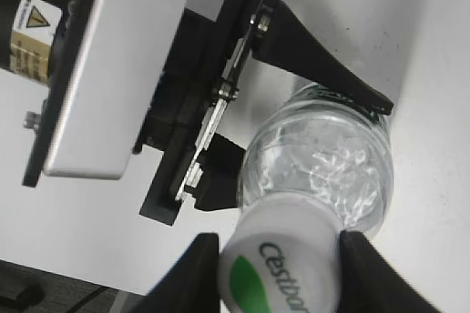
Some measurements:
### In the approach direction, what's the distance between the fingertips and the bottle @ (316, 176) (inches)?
roughly 1.3 inches

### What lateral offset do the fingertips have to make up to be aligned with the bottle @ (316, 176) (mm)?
right by 12 millimetres

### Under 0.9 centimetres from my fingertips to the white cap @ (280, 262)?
no

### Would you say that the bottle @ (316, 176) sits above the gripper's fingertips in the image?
yes

